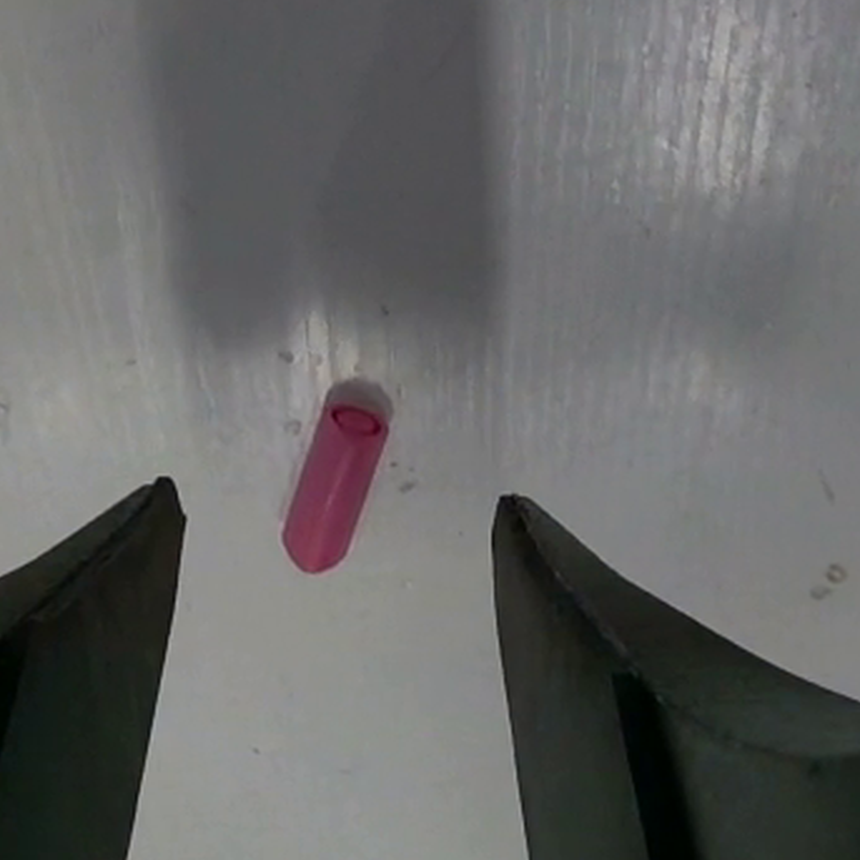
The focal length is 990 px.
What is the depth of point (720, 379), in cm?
17.1
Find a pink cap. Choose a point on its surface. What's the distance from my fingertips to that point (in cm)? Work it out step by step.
Where the fingertips would meet: at (336, 514), depth ≈ 14.9 cm
Pink cap: at (347, 442), depth ≈ 17.5 cm
Forward = object depth - fingertip depth = 17.5 - 14.9 = 2.6 cm
Right of the fingertips ≈ 0.1 cm
Down from the fingertips ≈ -1.0 cm
Distance = sqrt(forward^2 + right^2 + down^2) = sqrt(2.6^2 + 0.1^2 + (-1.0)^2) = 2.8 cm
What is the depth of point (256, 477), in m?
0.188
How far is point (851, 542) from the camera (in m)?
0.186
